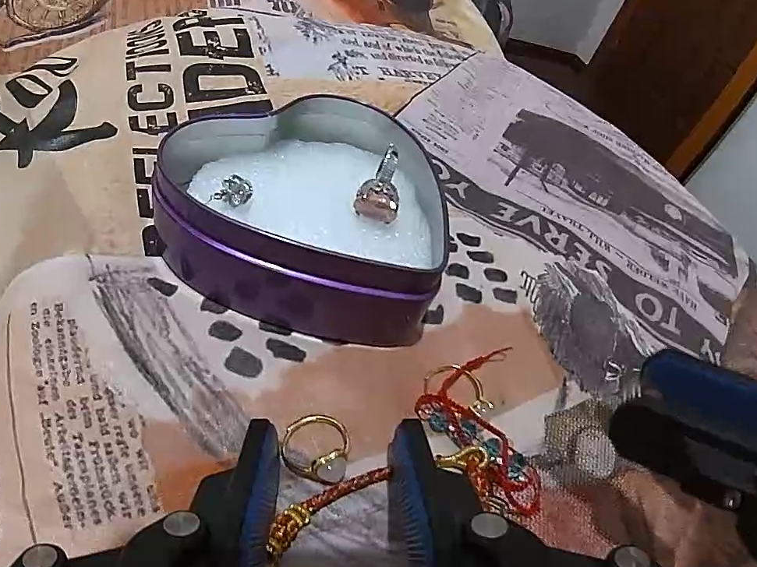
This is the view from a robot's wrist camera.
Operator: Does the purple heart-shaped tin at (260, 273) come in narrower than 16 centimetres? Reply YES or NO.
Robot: YES
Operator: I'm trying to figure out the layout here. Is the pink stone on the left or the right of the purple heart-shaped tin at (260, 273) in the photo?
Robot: Right
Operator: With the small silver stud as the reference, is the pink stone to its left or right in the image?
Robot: Right
